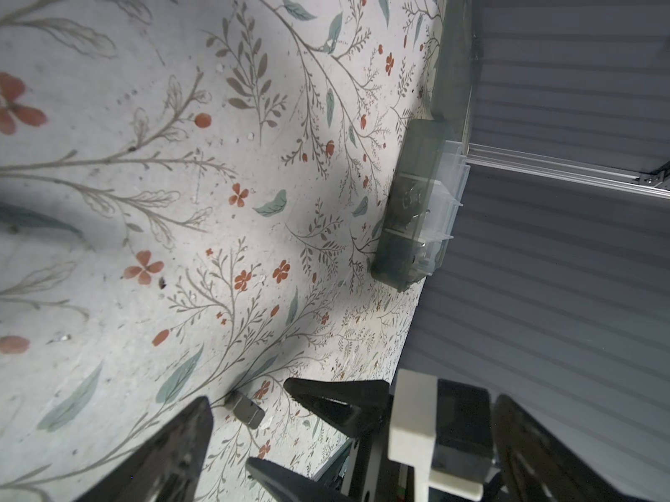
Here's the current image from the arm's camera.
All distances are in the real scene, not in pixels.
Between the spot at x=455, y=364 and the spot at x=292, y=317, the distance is 67.4 centimetres.
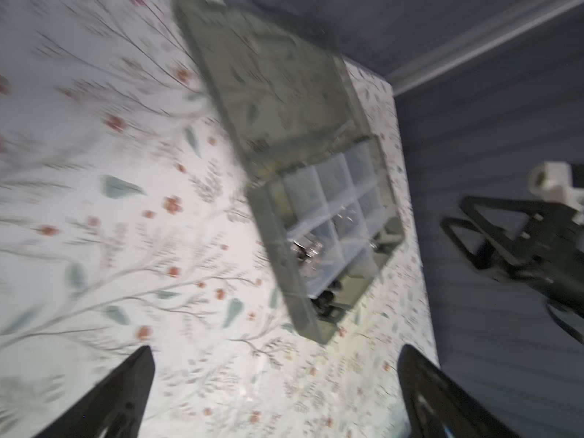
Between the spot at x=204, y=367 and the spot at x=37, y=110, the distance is 24.9 centimetres.
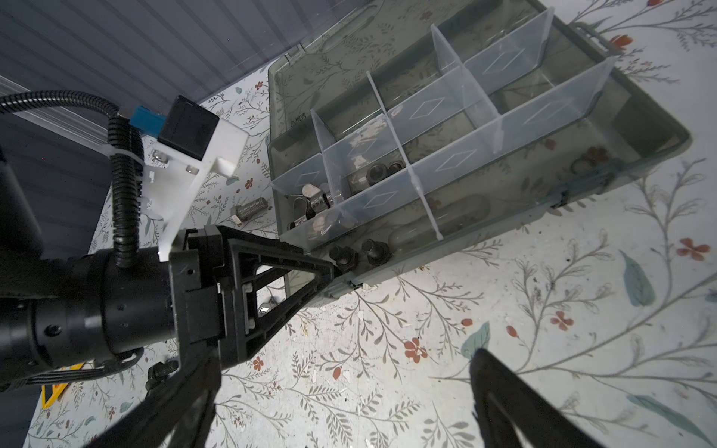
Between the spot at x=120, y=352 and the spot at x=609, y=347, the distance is 30.7 centimetres.
